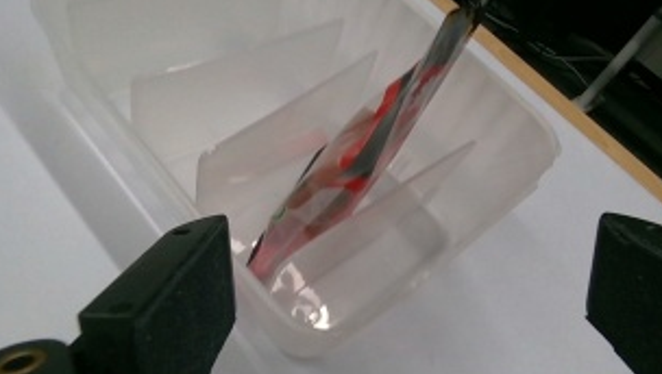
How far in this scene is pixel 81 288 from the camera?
0.21 m

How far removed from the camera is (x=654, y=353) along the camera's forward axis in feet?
0.25

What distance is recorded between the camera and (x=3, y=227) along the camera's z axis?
0.22 meters

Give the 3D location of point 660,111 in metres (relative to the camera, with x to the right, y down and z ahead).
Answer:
(1.317, -0.302, 1.791)

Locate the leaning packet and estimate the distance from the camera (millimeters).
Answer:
(366, 159), 164 millimeters

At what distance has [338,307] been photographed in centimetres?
23.5

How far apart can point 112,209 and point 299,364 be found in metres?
0.12

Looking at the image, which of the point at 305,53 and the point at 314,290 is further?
the point at 305,53

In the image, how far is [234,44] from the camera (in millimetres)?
311

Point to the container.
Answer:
[99, 77]

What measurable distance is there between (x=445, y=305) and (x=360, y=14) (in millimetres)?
169

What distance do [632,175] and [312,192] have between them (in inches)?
13.75

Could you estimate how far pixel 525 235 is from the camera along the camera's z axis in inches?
11.74

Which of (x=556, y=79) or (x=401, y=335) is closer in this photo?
(x=401, y=335)

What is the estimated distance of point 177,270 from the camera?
0.08 meters

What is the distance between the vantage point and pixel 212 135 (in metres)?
0.28

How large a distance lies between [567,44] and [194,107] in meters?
2.01

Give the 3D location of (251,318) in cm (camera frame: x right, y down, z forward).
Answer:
(-3.7, 6.2, 22.2)
